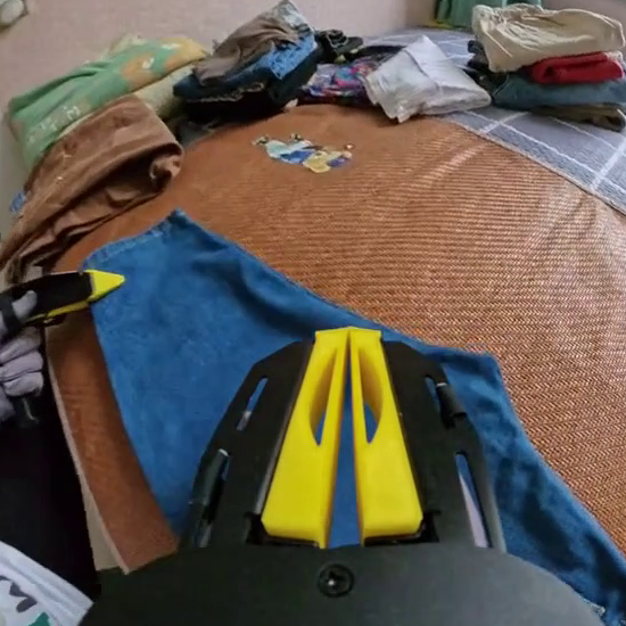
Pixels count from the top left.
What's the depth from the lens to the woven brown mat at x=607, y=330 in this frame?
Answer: About 0.318 m.
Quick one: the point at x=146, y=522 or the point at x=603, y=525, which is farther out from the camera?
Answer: The point at x=146, y=522.
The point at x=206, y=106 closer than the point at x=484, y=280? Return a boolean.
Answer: False
